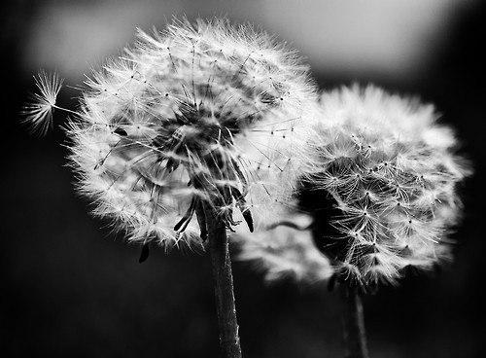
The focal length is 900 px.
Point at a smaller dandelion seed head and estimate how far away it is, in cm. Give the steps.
Pixel: (383, 183)
Edge pixels: (375, 88), (389, 280)
Size in pixels = √((389 − 375)² + (280 − 88)²) = 193 px
True size ≈ 3.6 cm
Distance = focal length × true size ÷ size in pixels = 900 × 3.6 ÷ 193 = 16.8 cm
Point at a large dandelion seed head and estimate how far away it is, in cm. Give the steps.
Pixel: (191, 130)
Edge pixels: (79, 187), (306, 72)
Size in pixels = √((306 − 79)² + (187 − 72)²) = 254 px
True size ≈ 4.5 cm
Distance = focal length × true size ÷ size in pixels = 900 × 4.5 ÷ 254 = 15.9 cm
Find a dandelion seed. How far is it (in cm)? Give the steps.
Pixel: (42, 103)
Edge pixels: (34, 132), (51, 74)
Size in pixels = √((51 − 34)² + (132 − 74)²) = 60 px
True size ≈ 1.1 cm
Distance = focal length × true size ÷ size in pixels = 900 × 1.1 ÷ 60 = 16.5 cm
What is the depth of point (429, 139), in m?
0.179
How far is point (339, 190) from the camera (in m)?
0.164
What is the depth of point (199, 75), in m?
0.156
